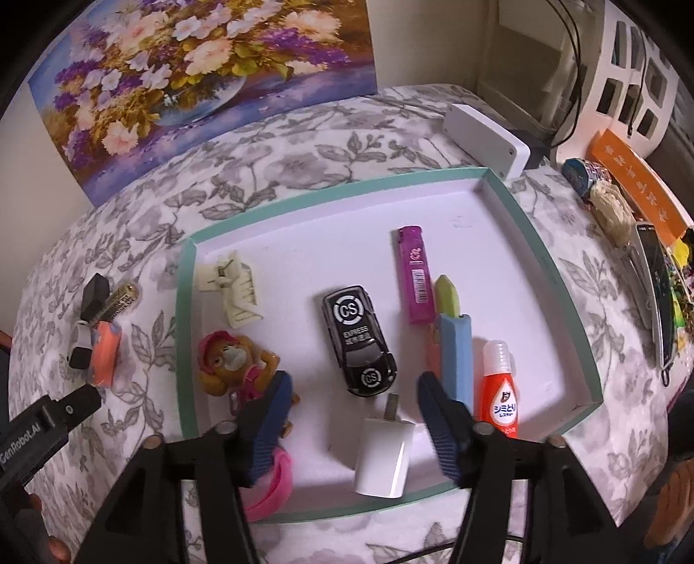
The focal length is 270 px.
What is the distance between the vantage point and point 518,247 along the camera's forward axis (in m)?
0.194

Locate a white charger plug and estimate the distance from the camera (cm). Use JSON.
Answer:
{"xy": [384, 455], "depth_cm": 11.5}

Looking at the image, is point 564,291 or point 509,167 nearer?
point 564,291

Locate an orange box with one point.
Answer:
(638, 182)

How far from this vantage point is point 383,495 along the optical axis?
10.7cm

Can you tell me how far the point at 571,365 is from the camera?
0.150 meters

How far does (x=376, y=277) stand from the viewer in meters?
0.196

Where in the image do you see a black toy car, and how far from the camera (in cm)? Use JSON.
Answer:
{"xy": [357, 339], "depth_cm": 15.0}

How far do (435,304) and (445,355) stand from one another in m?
0.049

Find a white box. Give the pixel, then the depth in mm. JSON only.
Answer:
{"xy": [485, 134], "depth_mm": 214}

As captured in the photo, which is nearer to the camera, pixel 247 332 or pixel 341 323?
pixel 341 323

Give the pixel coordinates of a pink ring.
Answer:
(277, 482)

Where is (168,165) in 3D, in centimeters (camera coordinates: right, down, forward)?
(-29.4, -22.5, 31.0)

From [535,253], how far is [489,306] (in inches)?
2.51

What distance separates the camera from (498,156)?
21.5 cm

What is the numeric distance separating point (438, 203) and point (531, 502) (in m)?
0.229

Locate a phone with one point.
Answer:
(654, 277)

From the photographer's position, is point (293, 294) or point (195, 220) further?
point (195, 220)

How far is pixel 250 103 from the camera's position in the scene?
295 millimetres

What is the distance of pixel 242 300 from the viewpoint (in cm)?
17.5

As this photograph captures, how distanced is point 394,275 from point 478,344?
7.9cm

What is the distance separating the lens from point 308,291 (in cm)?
19.6

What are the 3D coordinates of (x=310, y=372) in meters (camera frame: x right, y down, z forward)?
(-0.027, 0.044, 0.173)
